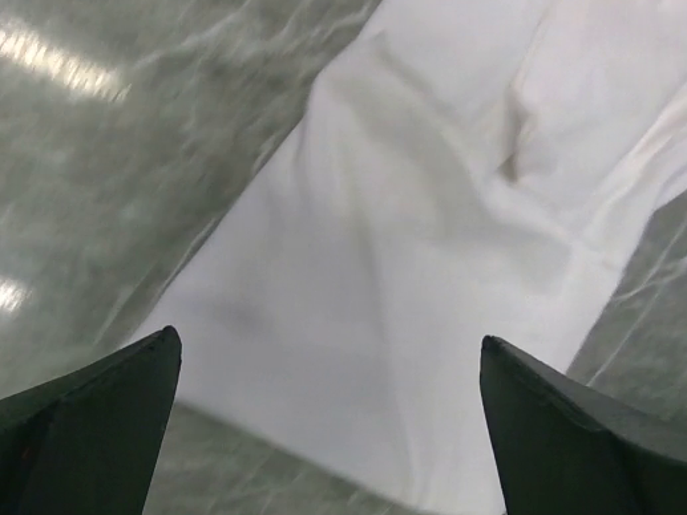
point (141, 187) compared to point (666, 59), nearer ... point (141, 187)
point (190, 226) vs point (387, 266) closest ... point (190, 226)
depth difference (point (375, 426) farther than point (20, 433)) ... 24.0 centimeters
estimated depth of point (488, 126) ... 30.3 centimeters
